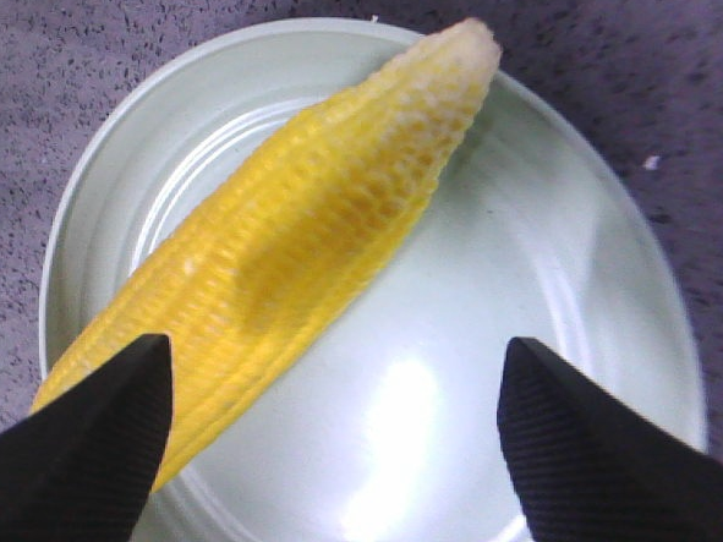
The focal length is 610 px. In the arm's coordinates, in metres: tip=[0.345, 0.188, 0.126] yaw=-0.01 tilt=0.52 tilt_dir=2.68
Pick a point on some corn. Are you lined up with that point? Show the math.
Corn: pixel (269, 259)
Going straight down, the gripper lands at: (417, 316)
Gap right in the picture ≈ -0.021 m
Gap up in the picture ≈ 0.020 m
Picture right, in the arm's axes = (cos(yaw), sin(yaw)) = (cos(-0.01), sin(-0.01)) = (1.000, -0.010)
Picture up, in the arm's axes = (-sin(yaw), cos(yaw)) = (0.010, 1.000)
Move = gap right * picture right + gap up * picture up = -0.021 * (1.000, -0.010) + 0.020 * (0.010, 1.000) = (-0.021, 0.020) m
New position = tip + move = (0.345, 0.188) + (-0.021, 0.020) = (0.324, 0.208) m
Distance to move = sqrt((-0.021)^2 + 0.020^2) = 0.029 m
Lined up (within 0.02 m)? 0.029 >= 0.02, so no
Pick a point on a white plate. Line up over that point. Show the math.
White plate: pixel (370, 444)
Going straight down, the gripper lands at: (417, 316)
Gap right in the picture ≈ -0.012 m
Gap up in the picture ≈ -0.039 m
Picture right, in the arm's axes = (cos(yaw), sin(yaw)) = (cos(-0.01), sin(-0.01)) = (1.000, -0.010)
Picture up, in the arm's axes = (-sin(yaw), cos(yaw)) = (0.010, 1.000)
Move = gap right * picture right + gap up * picture up = -0.012 * (1.000, -0.010) + (-0.039) * (0.010, 1.000) = (-0.012, -0.039) m
New position = tip + move = (0.345, 0.188) + (-0.012, -0.039) = (0.333, 0.149) m
Distance to move = sqrt((-0.012)^2 + (-0.039)^2) = 0.041 m
Lined up before moving (within 0.02 m)? 0.041 >= 0.02, so no
